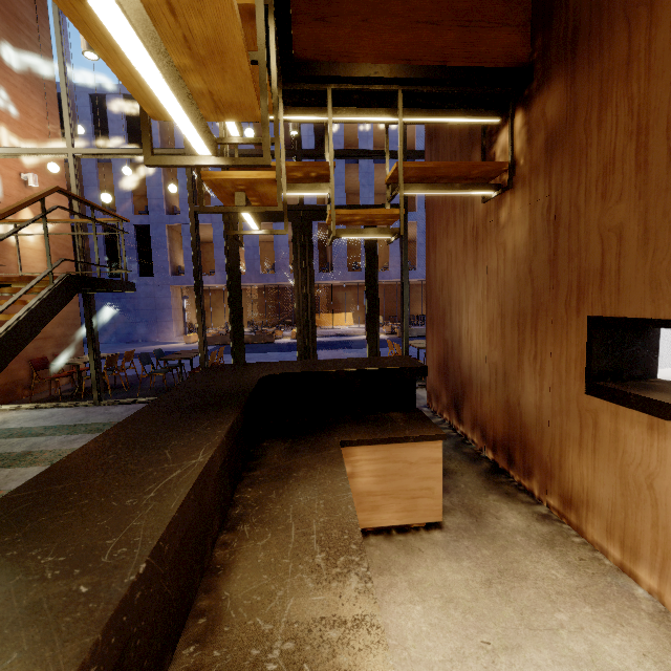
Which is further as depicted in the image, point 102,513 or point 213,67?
point 213,67

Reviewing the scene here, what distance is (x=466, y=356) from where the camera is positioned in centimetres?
423

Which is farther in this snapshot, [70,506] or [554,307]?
[554,307]

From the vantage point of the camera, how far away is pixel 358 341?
1888cm

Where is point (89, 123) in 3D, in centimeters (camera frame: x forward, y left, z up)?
(2117, 1552, 1340)

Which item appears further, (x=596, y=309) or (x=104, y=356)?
(x=104, y=356)

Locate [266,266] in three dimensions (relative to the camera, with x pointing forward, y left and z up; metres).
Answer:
(29.70, 6.08, 6.08)

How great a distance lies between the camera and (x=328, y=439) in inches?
96.8

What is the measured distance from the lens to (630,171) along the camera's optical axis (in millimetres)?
2023

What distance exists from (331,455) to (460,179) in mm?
2861

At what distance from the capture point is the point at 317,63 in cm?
266

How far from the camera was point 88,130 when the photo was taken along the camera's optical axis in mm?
21203

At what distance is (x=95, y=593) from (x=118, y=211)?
2651 cm

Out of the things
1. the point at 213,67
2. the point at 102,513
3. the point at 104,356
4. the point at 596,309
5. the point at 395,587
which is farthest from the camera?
the point at 104,356

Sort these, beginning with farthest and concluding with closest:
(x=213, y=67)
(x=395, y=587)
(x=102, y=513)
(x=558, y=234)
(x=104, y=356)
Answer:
(x=104, y=356), (x=558, y=234), (x=395, y=587), (x=213, y=67), (x=102, y=513)

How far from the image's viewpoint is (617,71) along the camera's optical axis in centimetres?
208

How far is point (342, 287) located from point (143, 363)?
2441 cm

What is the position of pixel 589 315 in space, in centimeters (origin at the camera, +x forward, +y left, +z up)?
(236, -179, 14)

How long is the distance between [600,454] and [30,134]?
1149 cm

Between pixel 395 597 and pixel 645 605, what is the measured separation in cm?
143

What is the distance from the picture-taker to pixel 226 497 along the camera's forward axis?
1636 millimetres

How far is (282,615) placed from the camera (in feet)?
3.54

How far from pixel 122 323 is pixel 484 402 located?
2456cm
